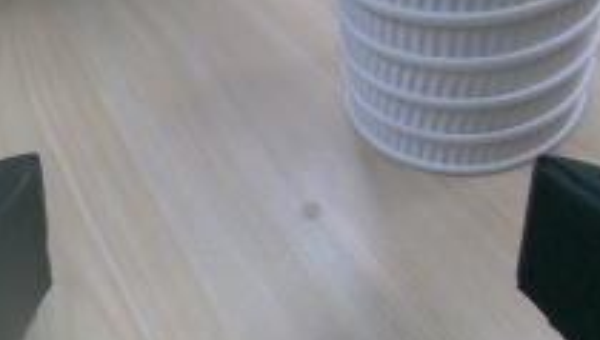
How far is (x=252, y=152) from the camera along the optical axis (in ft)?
0.726

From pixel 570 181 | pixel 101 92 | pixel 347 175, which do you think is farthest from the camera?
pixel 101 92

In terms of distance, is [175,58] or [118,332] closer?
[118,332]

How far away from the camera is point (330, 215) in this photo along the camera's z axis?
0.655ft

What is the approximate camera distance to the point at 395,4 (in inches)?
6.27

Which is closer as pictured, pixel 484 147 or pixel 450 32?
pixel 450 32

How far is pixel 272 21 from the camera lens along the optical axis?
26.7cm

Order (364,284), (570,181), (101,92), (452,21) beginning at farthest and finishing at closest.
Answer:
(101,92) > (364,284) > (452,21) > (570,181)

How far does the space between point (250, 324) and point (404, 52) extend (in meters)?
0.088

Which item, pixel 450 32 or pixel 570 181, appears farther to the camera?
pixel 450 32

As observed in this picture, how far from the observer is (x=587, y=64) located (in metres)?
0.190

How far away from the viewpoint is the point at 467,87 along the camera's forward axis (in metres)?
0.174

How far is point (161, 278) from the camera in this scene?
19.4cm

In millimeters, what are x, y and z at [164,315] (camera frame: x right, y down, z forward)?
(-41, 44, 186)

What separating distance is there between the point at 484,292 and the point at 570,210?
89 mm

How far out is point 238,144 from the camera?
22.5 centimetres

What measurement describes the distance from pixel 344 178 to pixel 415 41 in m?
0.058

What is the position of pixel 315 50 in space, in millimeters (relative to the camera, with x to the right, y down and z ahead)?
(6, -48, 251)

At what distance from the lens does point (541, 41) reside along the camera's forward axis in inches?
6.46

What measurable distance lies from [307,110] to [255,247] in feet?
0.197

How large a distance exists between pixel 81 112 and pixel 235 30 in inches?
2.97

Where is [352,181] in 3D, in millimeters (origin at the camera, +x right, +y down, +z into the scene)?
(17, 4, 207)

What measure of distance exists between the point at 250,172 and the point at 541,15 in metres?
0.103
